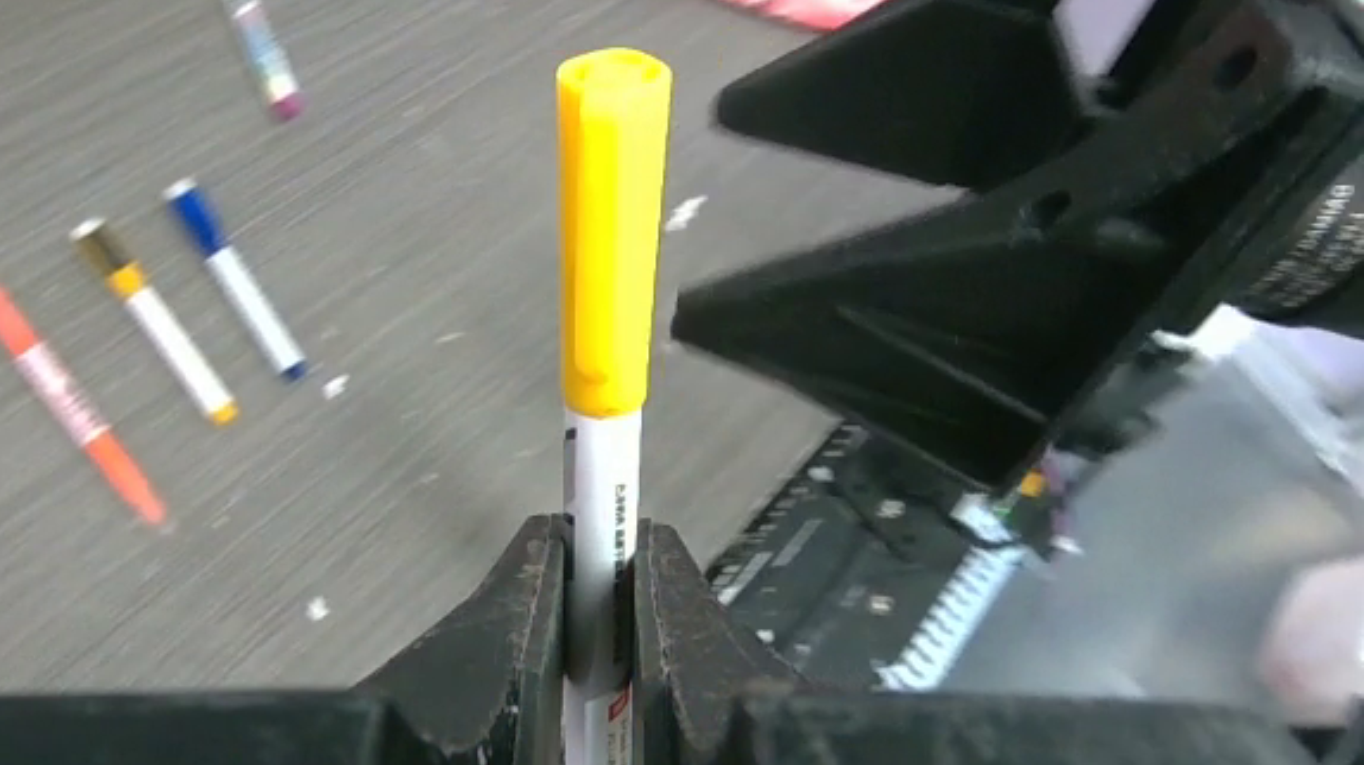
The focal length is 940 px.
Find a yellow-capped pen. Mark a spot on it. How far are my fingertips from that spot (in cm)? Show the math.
Where the fingertips would meet: at (590, 539), depth: about 14.9 cm
Yellow-capped pen: at (93, 238), depth: about 42.1 cm
Ahead = object depth - fingertip depth = 42.1 - 14.9 = 27.2 cm
Right of the fingertips: about -23.0 cm
Down from the fingertips: about -10.6 cm
Total distance = sqrt(ahead^2 + right^2 + down^2) = sqrt(27.2^2 + (-23.0)^2 + (-10.6)^2) = 37.2 cm
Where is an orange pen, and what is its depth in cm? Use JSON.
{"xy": [15, 333], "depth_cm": 40.1}
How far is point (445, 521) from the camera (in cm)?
44.6
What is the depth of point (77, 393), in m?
0.402
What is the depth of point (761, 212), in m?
0.580
